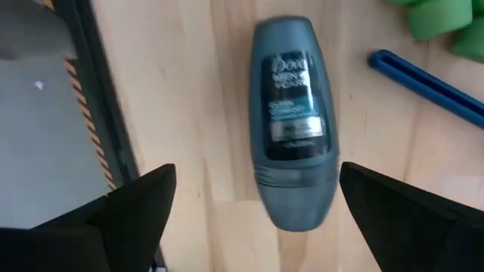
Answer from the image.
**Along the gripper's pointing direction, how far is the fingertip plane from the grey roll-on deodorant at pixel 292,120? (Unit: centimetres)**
1.5 centimetres.

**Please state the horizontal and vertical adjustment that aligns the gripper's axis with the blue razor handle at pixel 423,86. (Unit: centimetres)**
Right 8.6 centimetres; up 3.5 centimetres.

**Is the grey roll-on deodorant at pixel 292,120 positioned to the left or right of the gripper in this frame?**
Right.

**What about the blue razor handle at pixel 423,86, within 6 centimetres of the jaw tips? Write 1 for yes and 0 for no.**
0

